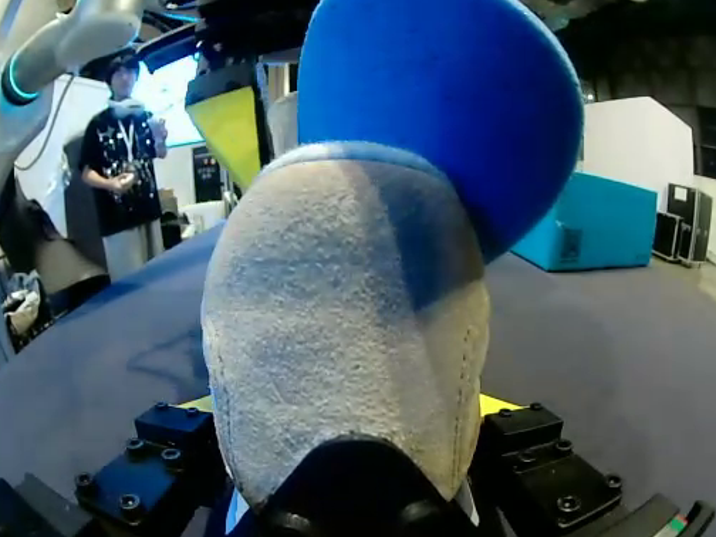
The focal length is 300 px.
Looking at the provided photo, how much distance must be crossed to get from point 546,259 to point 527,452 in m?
0.36

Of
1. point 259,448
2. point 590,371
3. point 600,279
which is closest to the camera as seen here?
point 259,448

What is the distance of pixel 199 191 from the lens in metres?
4.13

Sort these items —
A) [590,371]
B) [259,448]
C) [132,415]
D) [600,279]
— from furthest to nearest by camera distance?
[600,279], [590,371], [132,415], [259,448]

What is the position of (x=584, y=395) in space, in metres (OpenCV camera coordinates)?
(0.142, 0.077, 0.134)

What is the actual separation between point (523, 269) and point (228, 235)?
0.39 m

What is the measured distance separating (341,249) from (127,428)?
0.17 metres

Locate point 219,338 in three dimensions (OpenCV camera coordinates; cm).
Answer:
(-3.0, 1.5, 5.9)

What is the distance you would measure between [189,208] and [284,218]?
460.1 cm

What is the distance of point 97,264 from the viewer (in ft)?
5.36

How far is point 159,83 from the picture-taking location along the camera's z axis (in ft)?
4.42

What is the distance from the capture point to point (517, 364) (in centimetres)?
17.6

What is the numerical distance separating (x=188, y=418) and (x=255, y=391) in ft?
0.13

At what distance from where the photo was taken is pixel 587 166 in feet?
13.36

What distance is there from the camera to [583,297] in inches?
10.52

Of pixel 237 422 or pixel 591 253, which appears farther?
pixel 591 253

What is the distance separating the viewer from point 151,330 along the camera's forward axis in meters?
0.23

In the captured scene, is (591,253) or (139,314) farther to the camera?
(591,253)

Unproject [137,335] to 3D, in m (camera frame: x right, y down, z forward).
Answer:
(-0.204, 0.060, 0.216)

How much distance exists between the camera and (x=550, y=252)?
34.4 centimetres

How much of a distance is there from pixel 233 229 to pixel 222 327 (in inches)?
0.84

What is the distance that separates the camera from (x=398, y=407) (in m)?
0.05

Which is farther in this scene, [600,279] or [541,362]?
[600,279]
